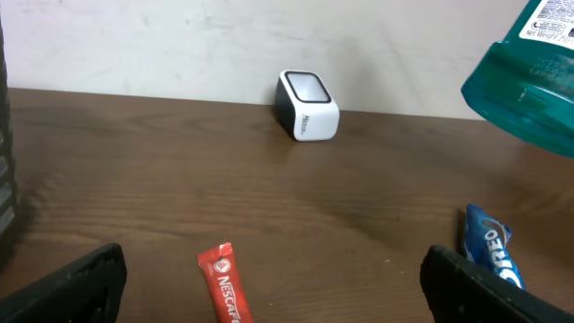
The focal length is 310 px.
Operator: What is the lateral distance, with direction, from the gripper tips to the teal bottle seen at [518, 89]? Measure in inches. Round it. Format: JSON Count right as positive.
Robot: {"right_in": 5}
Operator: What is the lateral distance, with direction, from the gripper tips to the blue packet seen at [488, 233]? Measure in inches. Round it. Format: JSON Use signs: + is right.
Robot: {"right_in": 9}
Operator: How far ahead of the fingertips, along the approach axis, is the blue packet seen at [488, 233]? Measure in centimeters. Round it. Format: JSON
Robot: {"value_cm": 19}
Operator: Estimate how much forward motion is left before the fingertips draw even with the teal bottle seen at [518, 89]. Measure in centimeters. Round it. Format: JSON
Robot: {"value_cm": 9}
